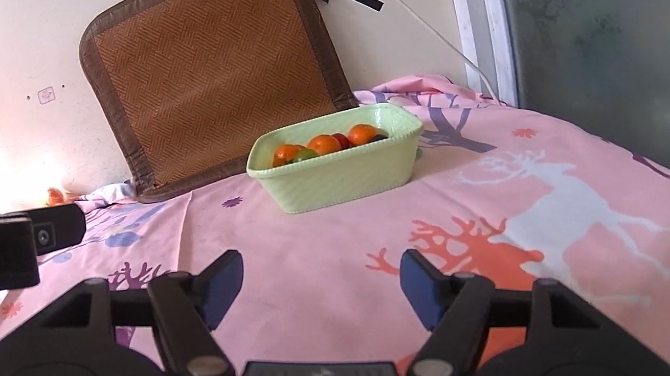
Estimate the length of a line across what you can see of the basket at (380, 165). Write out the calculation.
Real size ~ 14.5 cm
Edges: (257, 179), (419, 137)
Size in the image = sqrt((419 - 257)**2 + (179 - 137)**2) = 167 px
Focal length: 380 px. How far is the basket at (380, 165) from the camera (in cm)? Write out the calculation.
Depth = focal length * real size / size in the image = 380 * 14.5 / 167 = 33.0 cm
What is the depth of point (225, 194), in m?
0.45
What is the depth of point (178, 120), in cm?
56.9
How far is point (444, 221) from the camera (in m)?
0.28
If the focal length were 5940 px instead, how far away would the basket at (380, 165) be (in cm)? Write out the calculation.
Depth = focal length * real size / size in the image = 5940 * 14.5 / 167 = 515.7 cm
